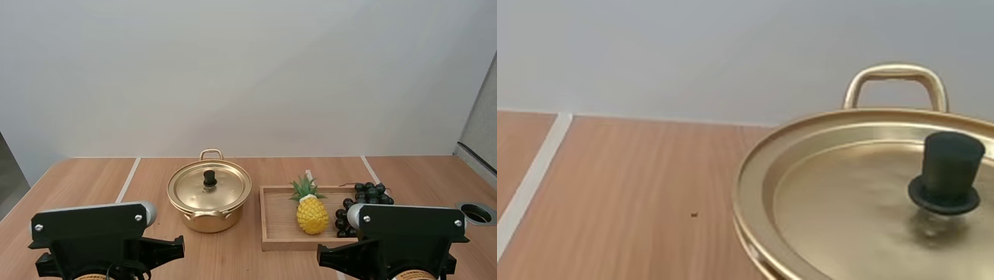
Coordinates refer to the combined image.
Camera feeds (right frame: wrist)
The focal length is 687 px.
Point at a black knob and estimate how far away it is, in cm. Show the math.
Position in the image: (949, 170)
Edges: (940, 214), (952, 132)
Size in the image = √((952 − 940)² + (214 − 132)²) = 83 px
True size ≈ 3.3 cm
Distance = focal length × true size ÷ size in the image = 687 × 3.3 ÷ 83 = 27.3 cm
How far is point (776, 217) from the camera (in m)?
0.281
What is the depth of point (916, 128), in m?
0.334
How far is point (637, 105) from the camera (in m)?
0.512
